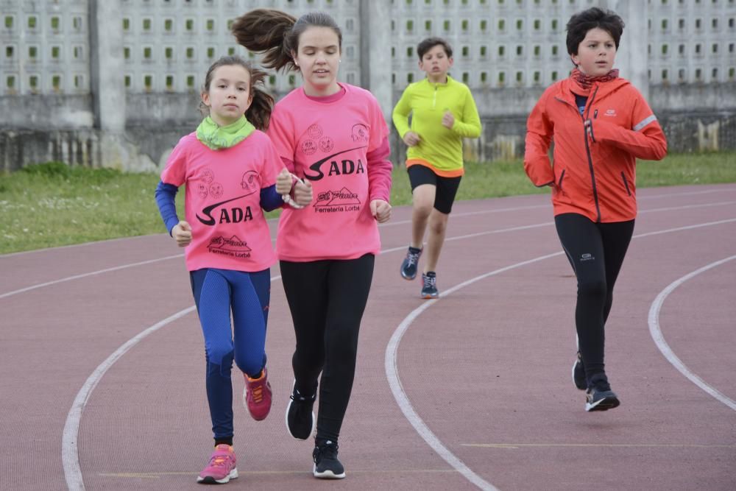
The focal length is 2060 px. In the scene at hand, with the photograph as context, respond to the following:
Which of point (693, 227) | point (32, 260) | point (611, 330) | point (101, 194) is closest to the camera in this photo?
point (611, 330)

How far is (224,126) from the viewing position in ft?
28.7

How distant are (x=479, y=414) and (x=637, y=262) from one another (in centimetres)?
1056

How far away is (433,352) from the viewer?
13286 mm

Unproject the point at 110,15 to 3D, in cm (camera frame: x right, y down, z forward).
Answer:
(-469, -418, 3741)

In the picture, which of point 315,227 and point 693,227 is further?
point 693,227

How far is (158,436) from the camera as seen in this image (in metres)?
9.87

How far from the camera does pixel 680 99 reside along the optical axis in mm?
43796

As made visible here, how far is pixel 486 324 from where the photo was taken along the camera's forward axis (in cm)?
1513

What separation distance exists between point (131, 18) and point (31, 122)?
3.01m

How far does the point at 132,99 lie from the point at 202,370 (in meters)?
26.3

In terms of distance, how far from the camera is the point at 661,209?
29.7 m

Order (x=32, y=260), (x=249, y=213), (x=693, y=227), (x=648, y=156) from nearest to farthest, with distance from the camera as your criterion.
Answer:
(x=249, y=213), (x=648, y=156), (x=32, y=260), (x=693, y=227)

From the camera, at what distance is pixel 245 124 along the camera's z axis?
345 inches

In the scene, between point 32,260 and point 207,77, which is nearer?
point 207,77

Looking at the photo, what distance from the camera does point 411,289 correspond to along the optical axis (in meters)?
18.0

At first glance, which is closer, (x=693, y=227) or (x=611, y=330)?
(x=611, y=330)

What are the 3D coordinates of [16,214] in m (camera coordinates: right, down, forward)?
(-4.73, -0.42, 27.71)

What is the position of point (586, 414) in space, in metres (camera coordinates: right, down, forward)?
(1.12, 0.87, 10.58)

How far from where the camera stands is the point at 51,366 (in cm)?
1285

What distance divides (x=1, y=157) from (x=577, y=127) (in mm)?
26342

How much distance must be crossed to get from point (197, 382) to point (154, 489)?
3649mm

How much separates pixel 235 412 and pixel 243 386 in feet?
3.29
